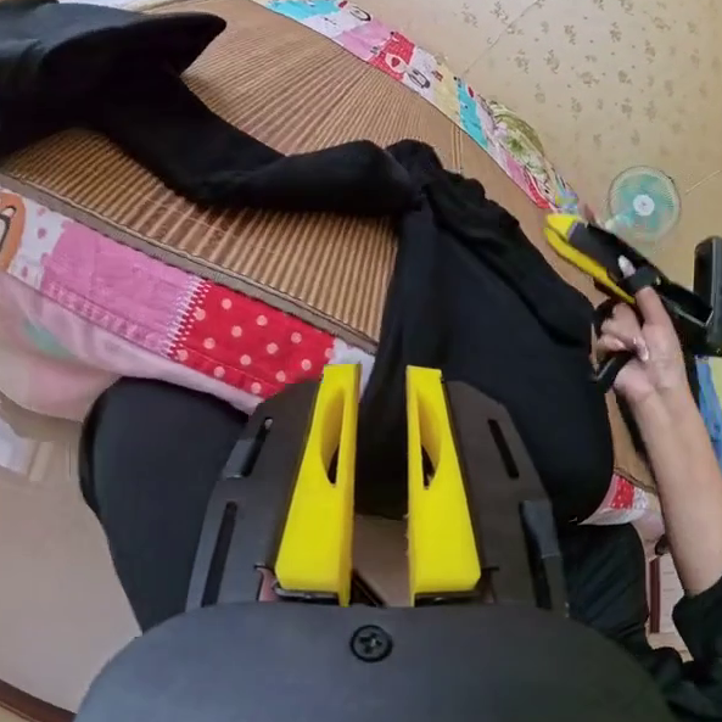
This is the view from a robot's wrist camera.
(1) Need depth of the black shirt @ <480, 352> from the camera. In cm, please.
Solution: ~36.1 cm.
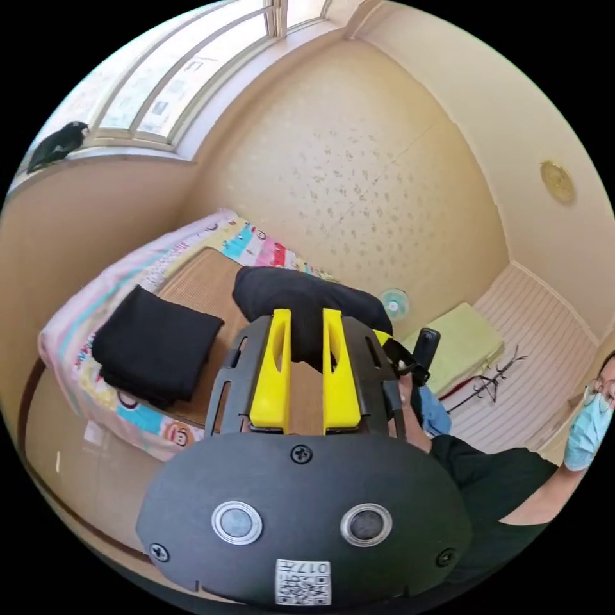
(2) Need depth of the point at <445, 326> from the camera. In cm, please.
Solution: ~233.5 cm.
